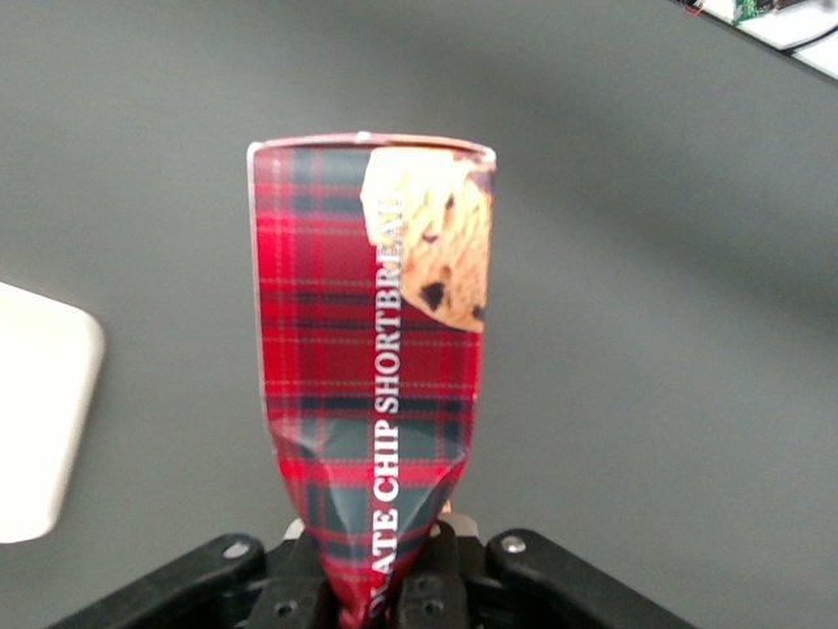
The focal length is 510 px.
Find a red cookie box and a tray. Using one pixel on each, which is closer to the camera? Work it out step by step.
Red cookie box: at (373, 355), depth: about 9.2 cm
Tray: at (39, 419), depth: about 47.2 cm
Comparison: 9.2 < 47.2
Answer: red cookie box
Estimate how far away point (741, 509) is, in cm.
58.1
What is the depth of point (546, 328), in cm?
51.0
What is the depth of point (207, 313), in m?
0.475
